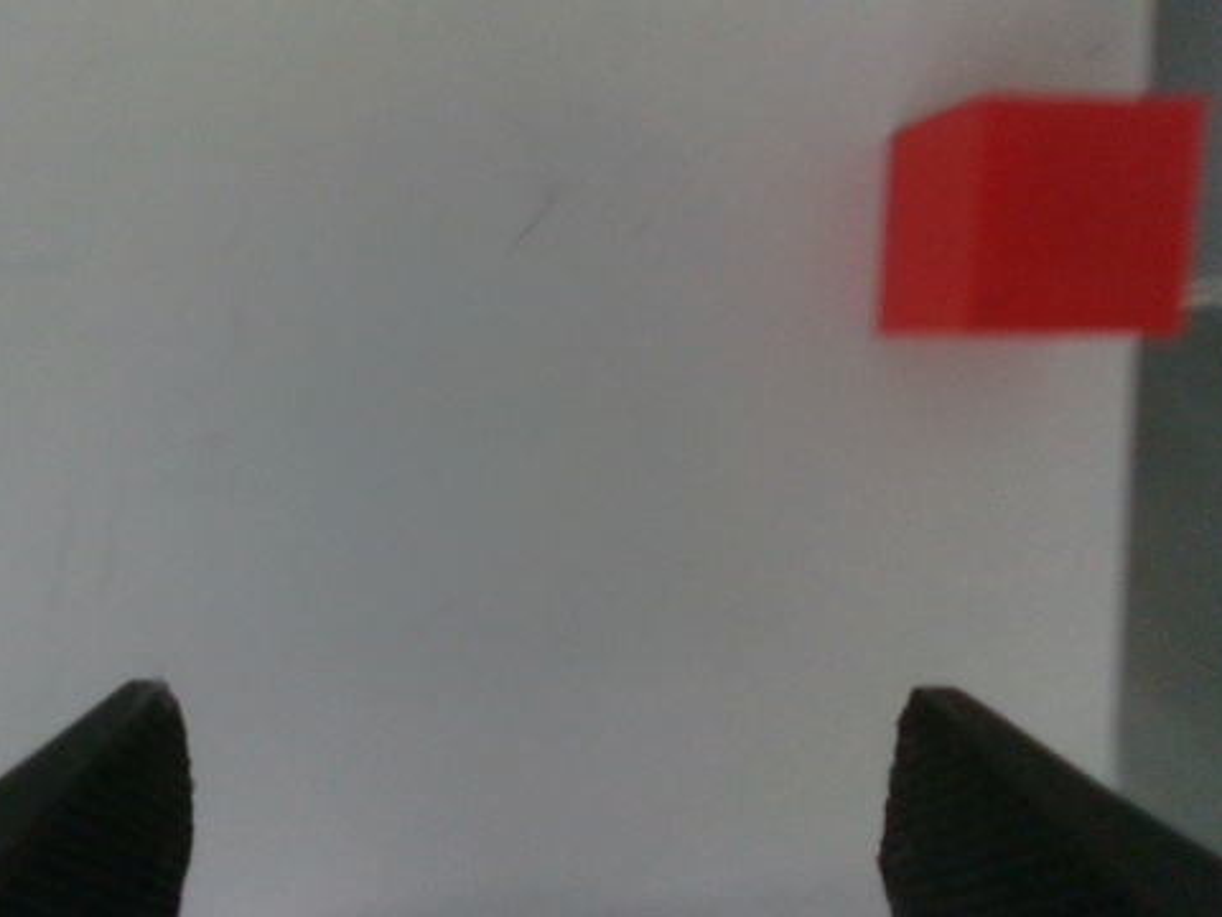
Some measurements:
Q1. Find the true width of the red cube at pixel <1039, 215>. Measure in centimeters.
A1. around 7 centimeters

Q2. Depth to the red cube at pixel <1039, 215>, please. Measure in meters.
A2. around 0.25 meters

